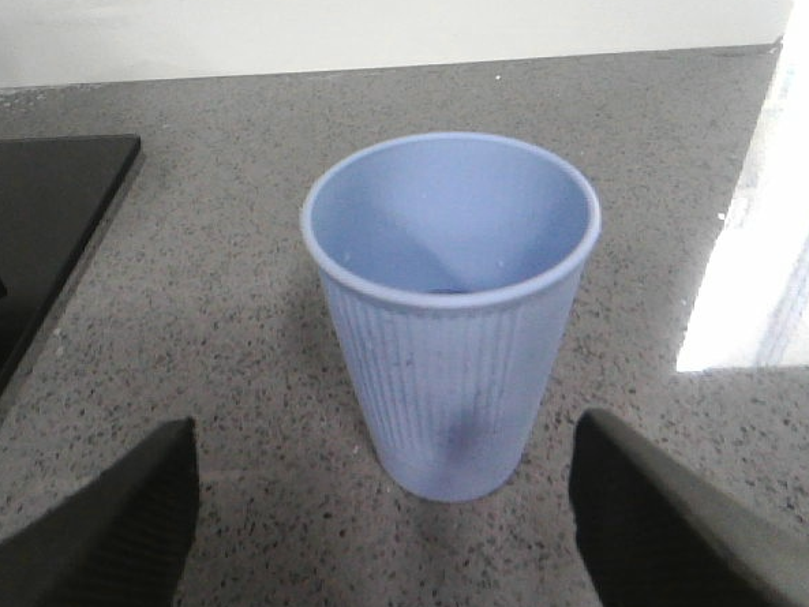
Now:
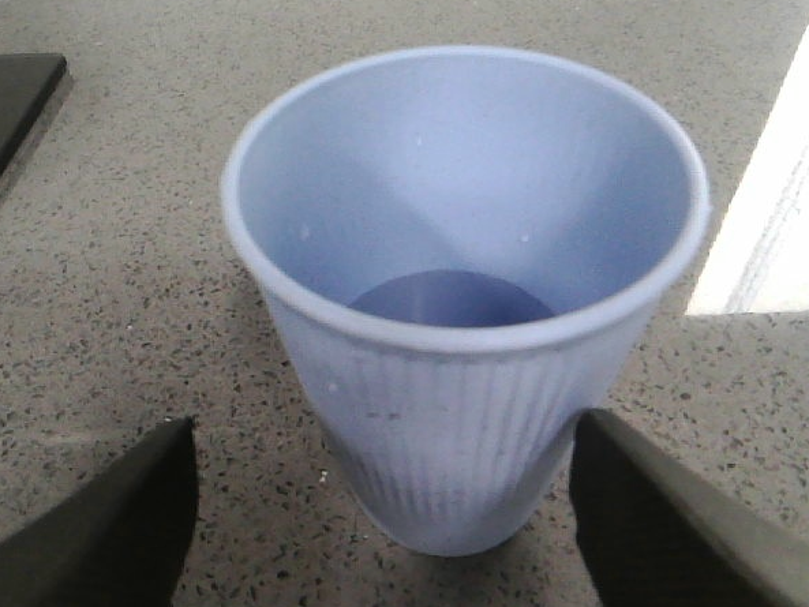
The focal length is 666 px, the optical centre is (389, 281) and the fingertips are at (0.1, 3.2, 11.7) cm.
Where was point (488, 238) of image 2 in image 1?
[475, 264]
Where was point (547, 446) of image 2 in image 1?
[510, 391]
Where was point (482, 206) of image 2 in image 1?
[469, 241]
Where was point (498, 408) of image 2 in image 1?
[473, 354]
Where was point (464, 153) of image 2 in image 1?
[455, 204]
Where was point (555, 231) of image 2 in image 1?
[521, 257]
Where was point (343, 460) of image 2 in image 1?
[373, 417]
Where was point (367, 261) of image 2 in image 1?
[388, 281]
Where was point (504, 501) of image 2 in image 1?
[485, 442]
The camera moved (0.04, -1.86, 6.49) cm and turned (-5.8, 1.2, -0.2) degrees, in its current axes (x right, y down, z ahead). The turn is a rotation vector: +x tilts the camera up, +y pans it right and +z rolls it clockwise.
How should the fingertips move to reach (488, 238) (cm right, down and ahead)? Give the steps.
Same point in image 1: (475, 264)
Lens distortion: small
With the camera's turn undone = (475, 264) rotated by (5.8, -1.2, 0.2) degrees = (462, 197)
Shift in y = 197 − 238 = -41 px
Pixels from centre = 197 − 281 = -84 px
Depth = (focal length × move down − pixels from centre × move ahead) ÷ shift = (666 × (-1.86) − (-84) × 6.49) ÷ (-41) = (-1238.76 − (-545.16)) ÷ (-41) = -693.6 ÷ (-41) = 16.9 cm
Right of the camera = (x − centre x) × depth ÷ focal length = (488 − 389) × 16.9 ÷ 666 = 2.5 cm
Down from the camera = (y − centre y) × depth ÷ focal length = (238 − 281) × 16.9 ÷ 666 = -1.1 cm
Offset = (right, down, depth) − fingertips = (2.5, -1.1, 16.9) − (0.1, 3.2, 11.7) = (2.4, -4.3, 5.2) cm
If I closed now, would that point be between the fingertips? no
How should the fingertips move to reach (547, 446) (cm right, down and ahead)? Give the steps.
Same point in image 1: (510, 391)
Lens distortion: small
With the camera's turn undone = (510, 391) rotated by (5.8, -1.2, 0.2) degrees = (494, 323)
Shift in y = 323 − 446 = -123 px
Pixels from centre = 323 − 281 = 42 px
Depth = (focal length × move down − pixels from centre × move ahead) ÷ shift = (666 × (-1.86) − 42 × 6.49) ÷ (-123) = (-1238.76 − 272.58) ÷ (-123) = -1511.34 ÷ (-123) = 12.3 cm
Right of the camera = (x − centre x) × depth ÷ focal length = (547 − 389) × 12.3 ÷ 666 = 2.9 cm
Down from the camera = (y − centre y) × depth ÷ focal length = (446 − 281) × 12.3 ÷ 666 = 3.0 cm
Offset = (right, down, depth) − fingertips = (2.9, 3.0, 12.3) − (0.1, 3.2, 11.7) = (2.8, -0.2, 0.6) cm
If I closed now, would that point be between the fingertips? maybe
